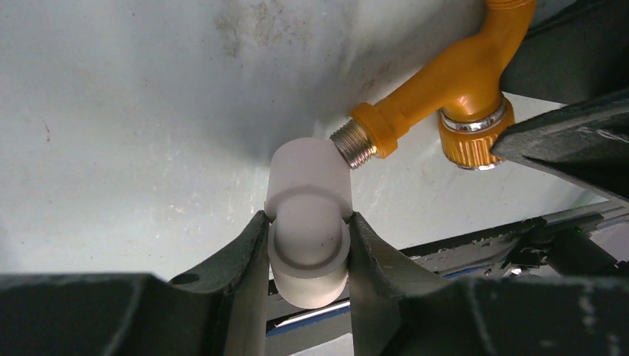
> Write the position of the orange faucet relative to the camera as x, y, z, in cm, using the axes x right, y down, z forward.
6.0, -4.1, 14.0
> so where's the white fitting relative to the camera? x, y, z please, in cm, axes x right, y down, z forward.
-0.3, 0.6, 12.3
